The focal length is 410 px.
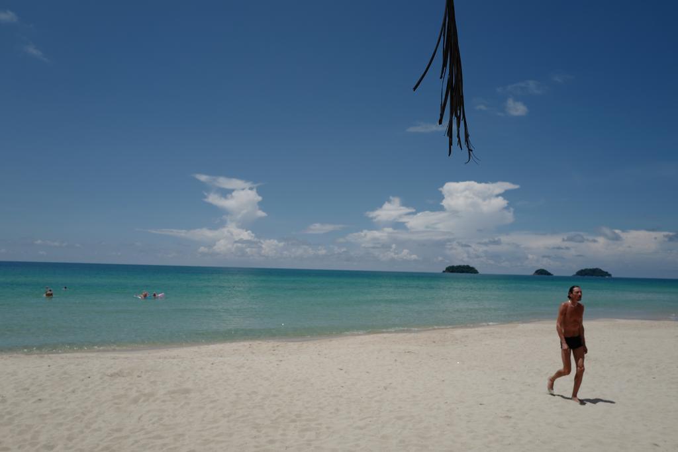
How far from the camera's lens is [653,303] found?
42.2 m

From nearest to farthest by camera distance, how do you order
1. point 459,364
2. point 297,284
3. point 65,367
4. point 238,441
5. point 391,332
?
point 238,441
point 65,367
point 459,364
point 391,332
point 297,284

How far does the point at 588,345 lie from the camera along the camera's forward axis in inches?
562

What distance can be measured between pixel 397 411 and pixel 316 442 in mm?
1882

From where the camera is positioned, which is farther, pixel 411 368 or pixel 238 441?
pixel 411 368

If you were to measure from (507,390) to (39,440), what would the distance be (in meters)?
8.28

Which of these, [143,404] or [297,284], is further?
[297,284]

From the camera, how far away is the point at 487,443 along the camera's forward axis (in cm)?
588

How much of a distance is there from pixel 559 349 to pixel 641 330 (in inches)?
344

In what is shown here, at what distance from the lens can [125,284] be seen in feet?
188

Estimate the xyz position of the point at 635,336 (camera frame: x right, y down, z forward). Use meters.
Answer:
(12.03, 4.49, 16.80)

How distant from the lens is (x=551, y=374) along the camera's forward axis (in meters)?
10.2

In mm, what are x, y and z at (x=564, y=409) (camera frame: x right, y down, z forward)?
(3979, 3237, 7301)

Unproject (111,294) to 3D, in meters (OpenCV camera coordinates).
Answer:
(-20.87, 6.32, 37.97)

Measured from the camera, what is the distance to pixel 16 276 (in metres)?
71.8

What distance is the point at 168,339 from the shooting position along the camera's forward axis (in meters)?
16.5

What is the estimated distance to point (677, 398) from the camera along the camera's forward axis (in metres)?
8.23

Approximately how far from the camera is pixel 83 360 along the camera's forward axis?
998 centimetres

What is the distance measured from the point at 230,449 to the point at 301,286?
5937 centimetres

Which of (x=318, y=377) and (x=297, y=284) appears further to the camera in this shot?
(x=297, y=284)

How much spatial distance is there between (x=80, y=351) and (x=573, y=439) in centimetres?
1445

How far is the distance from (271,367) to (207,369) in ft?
5.00

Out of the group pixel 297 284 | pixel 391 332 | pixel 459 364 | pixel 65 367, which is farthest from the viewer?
pixel 297 284
